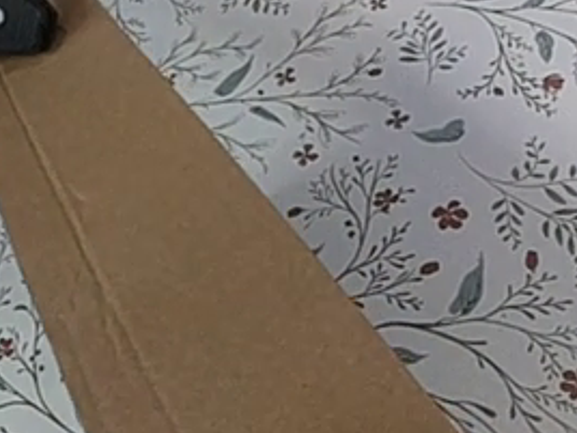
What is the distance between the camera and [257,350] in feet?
0.490

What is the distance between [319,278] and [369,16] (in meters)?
0.320

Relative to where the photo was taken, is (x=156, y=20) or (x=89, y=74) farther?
(x=156, y=20)

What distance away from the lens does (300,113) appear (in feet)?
1.392

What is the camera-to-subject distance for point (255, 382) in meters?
0.145

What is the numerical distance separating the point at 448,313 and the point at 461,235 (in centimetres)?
4.0

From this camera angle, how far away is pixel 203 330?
0.510 feet

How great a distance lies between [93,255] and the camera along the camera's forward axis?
17.8 cm

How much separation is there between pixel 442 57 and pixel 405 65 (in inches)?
0.86

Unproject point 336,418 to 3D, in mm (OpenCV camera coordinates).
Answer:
(10, 38, 135)

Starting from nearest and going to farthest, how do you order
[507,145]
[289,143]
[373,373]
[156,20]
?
[373,373] < [507,145] < [289,143] < [156,20]

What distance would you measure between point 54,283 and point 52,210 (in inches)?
0.97

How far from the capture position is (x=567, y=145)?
0.351m

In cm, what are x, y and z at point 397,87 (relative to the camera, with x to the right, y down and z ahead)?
(6.2, -7.2, 40.9)

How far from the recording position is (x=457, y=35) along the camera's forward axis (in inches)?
16.13

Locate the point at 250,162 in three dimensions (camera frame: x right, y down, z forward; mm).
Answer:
(-22, -31, 421)

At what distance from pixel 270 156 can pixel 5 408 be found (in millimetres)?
213

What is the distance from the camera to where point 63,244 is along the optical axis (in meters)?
0.183

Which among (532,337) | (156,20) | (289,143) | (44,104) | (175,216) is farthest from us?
(156,20)

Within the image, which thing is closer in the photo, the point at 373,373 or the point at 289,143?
the point at 373,373

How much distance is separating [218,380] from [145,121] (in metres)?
0.084

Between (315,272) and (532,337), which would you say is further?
(532,337)

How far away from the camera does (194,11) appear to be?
51.0cm
